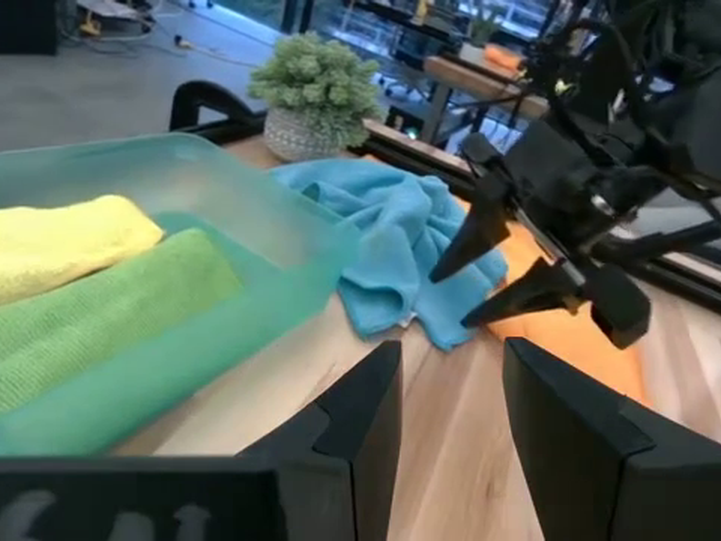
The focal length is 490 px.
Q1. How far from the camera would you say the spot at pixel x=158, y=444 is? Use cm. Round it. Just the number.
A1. 25

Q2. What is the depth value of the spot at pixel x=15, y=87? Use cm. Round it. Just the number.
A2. 234

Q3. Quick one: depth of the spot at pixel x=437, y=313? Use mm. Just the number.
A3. 399

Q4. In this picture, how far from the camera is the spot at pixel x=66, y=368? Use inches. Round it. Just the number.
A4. 9

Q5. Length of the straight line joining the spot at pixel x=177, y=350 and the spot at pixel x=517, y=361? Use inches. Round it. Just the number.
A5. 8

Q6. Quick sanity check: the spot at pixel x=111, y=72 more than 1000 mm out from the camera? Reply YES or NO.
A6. YES

